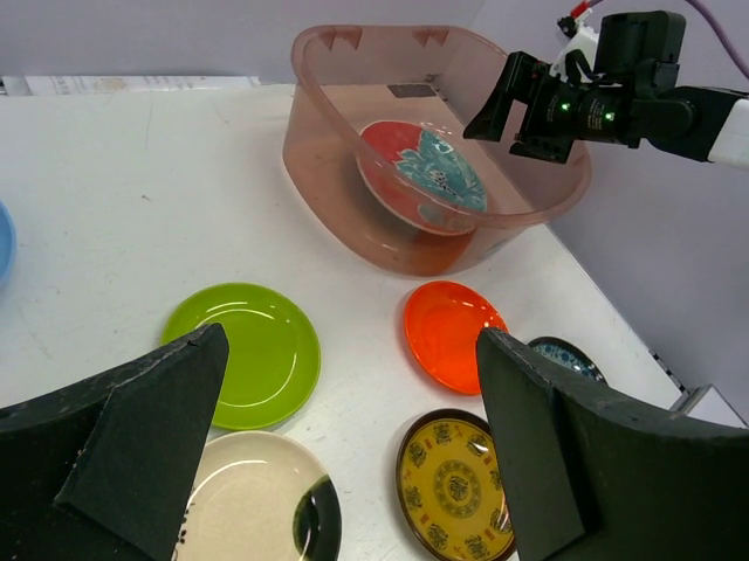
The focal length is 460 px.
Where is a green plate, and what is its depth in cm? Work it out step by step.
Location: (252, 352)
Opposite edges: (205, 288), (291, 417)
Apparent size = sqrt((291 - 205)^2 + (417 - 288)^2) = 155 px
Physical size ≈ 15.3 cm
Depth = focal length * physical size / apparent size = 460 * 15.3 / 155 = 45.4 cm
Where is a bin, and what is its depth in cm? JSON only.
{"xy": [323, 139], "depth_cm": 52.1}
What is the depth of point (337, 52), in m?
0.57
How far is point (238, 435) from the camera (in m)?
0.40
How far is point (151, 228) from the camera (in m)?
0.49
